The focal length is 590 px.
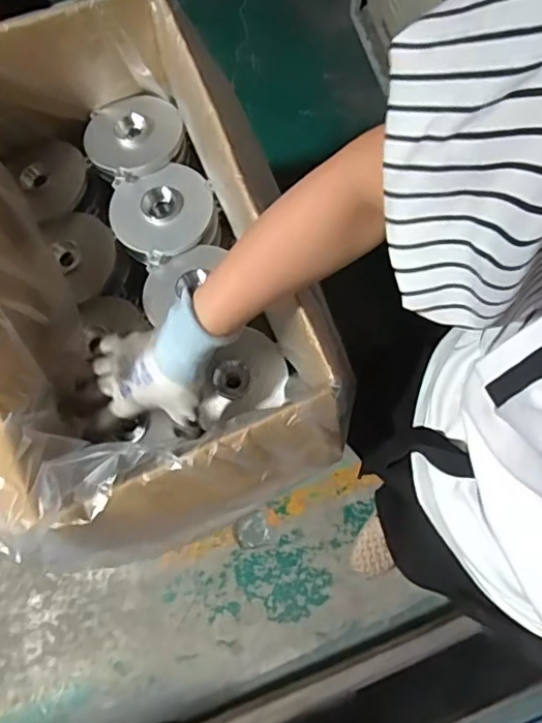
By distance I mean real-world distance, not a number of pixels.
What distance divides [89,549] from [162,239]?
1.061 feet

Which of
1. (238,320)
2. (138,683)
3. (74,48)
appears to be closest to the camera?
(238,320)

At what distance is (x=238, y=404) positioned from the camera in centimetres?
60.2

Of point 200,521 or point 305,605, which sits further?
point 305,605

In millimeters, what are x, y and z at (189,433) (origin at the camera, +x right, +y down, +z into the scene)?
(-72, 63, 527)

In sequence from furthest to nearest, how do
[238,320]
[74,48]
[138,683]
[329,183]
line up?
[138,683] → [74,48] → [238,320] → [329,183]

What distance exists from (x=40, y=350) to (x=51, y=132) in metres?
0.313

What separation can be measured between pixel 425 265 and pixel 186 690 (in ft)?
3.986

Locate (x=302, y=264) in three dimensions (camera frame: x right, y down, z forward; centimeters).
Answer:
(2.2, -6.7, 39.8)

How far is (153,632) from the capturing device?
1.241 m

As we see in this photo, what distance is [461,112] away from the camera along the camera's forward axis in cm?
23.5

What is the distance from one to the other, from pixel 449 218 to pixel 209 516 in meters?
0.340

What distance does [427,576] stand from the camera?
34.63 inches

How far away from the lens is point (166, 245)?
631mm

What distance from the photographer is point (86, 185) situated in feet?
2.250

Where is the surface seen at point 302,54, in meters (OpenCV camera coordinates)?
(0.085, -0.825, 1.543)

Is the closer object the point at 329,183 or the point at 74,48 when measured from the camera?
the point at 329,183

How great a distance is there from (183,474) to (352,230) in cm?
22.7

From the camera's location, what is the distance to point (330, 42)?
150.8 cm

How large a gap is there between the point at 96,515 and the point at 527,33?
40.1 cm

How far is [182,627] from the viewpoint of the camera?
1.241 m

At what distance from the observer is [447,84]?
0.240 m

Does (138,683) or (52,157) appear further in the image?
(138,683)
